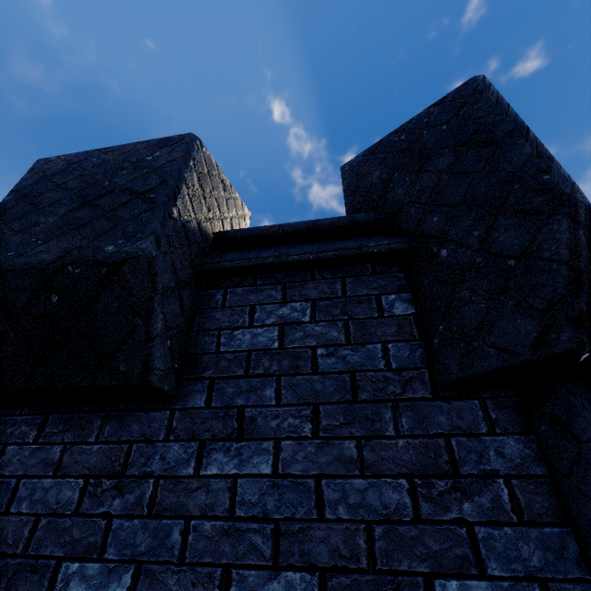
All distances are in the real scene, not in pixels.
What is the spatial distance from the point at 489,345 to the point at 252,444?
1143 millimetres

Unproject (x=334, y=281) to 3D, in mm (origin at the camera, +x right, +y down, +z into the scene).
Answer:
(242, -88, 1822)

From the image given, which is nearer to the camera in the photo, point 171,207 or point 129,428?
point 129,428

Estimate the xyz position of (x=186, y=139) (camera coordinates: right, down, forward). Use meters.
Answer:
(-0.77, -1.10, 2.09)

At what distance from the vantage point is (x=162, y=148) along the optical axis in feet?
6.84

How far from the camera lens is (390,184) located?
217 centimetres

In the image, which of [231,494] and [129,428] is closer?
[231,494]

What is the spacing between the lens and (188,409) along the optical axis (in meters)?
1.53

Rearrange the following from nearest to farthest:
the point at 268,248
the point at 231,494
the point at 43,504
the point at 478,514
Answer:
the point at 478,514 → the point at 231,494 → the point at 43,504 → the point at 268,248

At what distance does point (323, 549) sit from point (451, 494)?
0.54 m

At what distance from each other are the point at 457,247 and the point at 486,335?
0.49m

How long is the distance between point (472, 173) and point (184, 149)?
1806 millimetres

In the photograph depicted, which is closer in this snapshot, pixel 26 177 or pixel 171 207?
pixel 171 207

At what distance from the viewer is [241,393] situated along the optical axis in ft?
5.02

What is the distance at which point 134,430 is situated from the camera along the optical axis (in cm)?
152

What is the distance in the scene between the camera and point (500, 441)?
1234 millimetres

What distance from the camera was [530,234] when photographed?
126 cm

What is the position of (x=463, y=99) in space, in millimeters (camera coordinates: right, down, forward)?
(1050, -1230, 1852)

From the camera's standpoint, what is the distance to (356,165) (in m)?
2.65

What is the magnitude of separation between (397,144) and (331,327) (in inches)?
61.8

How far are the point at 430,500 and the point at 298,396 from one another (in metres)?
0.67

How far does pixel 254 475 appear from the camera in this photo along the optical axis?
1.32 metres

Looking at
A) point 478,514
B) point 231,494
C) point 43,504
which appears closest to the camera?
point 478,514
